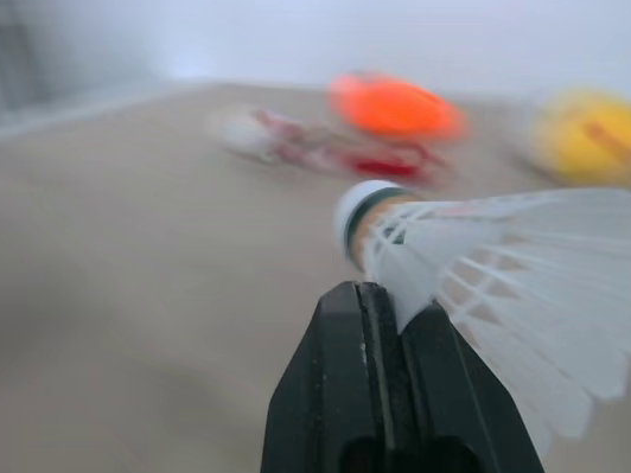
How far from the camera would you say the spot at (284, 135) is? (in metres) approximately 0.417 m
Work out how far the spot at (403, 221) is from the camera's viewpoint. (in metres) approximately 0.098 m
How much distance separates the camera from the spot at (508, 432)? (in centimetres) approximately 5.8 cm
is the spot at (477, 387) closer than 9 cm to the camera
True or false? true
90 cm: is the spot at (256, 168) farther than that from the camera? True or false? false
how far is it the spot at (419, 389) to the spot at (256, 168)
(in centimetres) approximately 33.9 cm
